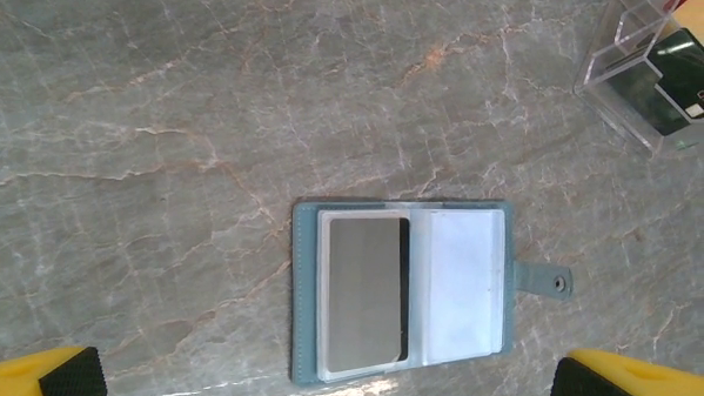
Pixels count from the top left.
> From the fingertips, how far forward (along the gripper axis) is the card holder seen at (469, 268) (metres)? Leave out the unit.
0.180
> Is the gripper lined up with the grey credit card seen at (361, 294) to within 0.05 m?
No.
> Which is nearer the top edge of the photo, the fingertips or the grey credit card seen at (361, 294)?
The grey credit card seen at (361, 294).
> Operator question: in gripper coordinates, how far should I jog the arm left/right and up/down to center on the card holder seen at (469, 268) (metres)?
right: 0.091, down: 0.098
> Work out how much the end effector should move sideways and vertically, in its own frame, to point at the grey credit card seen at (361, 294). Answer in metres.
right: 0.019, down: 0.093
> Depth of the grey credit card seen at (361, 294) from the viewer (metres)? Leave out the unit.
0.266
